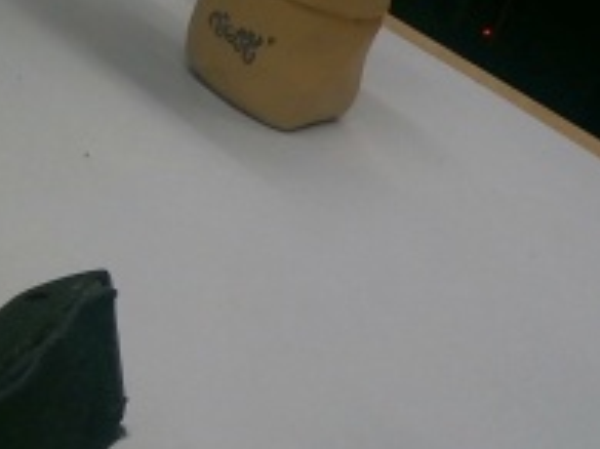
Weighing point (x=376, y=173) against point (x=444, y=410) for camera distance, the nearer is point (x=444, y=410).
Weighing point (x=373, y=330) against point (x=220, y=376) for camera distance, the nearer is point (x=220, y=376).
Weighing point (x=333, y=213) against point (x=60, y=272) for camera distance, the nearer is point (x=60, y=272).
The photo places point (x=392, y=238) at a depth of 26 cm.
The direct distance between point (x=392, y=238) and point (x=373, y=330) works out to 6 cm.
Taking depth into account, point (x=444, y=410) and point (x=60, y=272) are 12 cm apart.
